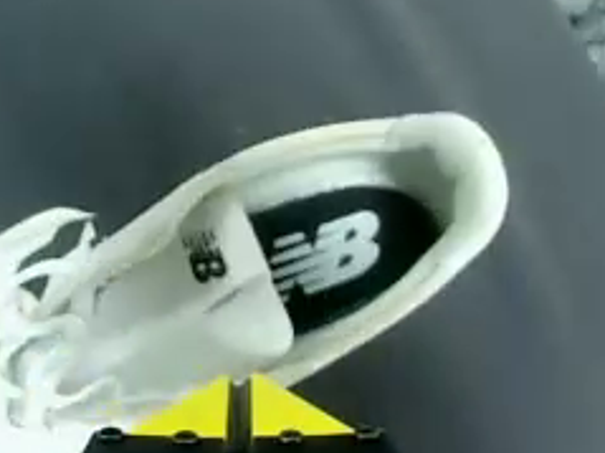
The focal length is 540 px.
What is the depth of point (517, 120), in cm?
28.1
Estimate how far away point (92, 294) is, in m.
0.156
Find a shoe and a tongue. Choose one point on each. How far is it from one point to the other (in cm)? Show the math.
Shoe: pixel (49, 332), depth ≈ 15.6 cm
Tongue: pixel (196, 315), depth ≈ 15.1 cm
Difference in the image plane ≈ 4.8 cm
Depth difference = 15.6 - 15.1 = 0.5 cm
Total distance = sqrt(difference in the image plane^2 + depth difference^2) = sqrt(4.8^2 + 0.5^2) = 4.8 cm
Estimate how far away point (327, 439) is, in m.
0.086
